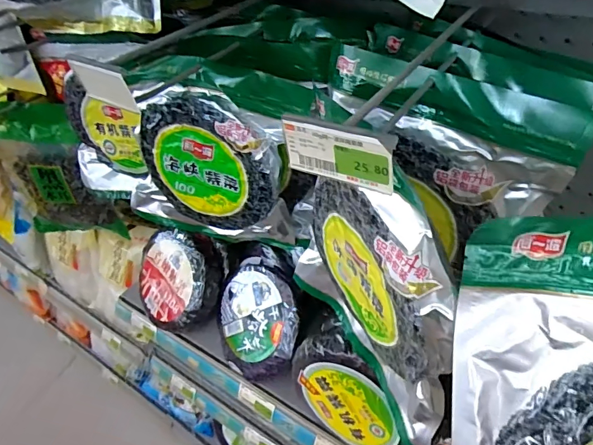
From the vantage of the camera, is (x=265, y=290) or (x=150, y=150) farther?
(x=265, y=290)

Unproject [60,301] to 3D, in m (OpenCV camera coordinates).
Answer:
(-0.740, 0.246, 1.377)

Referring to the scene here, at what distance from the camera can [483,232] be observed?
0.766 feet

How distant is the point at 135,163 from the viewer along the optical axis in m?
0.749

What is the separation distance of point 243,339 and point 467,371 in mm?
570

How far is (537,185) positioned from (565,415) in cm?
22.1

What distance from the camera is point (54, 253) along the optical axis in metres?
1.165

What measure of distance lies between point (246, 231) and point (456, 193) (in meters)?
0.324

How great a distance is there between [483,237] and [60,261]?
1.196 meters

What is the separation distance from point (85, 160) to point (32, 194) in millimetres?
200

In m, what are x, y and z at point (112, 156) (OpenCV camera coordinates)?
(-0.306, -0.110, 0.731)

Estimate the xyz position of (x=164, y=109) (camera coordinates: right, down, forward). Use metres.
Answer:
(-0.161, -0.137, 0.531)

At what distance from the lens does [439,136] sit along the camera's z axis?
408 mm

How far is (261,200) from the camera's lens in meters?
0.568

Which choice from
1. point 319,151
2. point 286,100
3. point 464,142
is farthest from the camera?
point 286,100

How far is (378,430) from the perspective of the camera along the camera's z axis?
602 millimetres

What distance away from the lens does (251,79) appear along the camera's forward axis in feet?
1.610

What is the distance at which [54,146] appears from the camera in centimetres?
79.2

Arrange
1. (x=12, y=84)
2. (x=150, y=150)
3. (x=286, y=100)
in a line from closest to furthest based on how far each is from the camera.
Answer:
(x=286, y=100), (x=150, y=150), (x=12, y=84)

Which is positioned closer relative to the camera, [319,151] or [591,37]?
[319,151]

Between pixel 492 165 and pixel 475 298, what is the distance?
194mm

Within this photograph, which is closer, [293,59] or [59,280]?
[293,59]

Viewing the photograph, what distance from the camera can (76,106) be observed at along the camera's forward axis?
70.1 cm
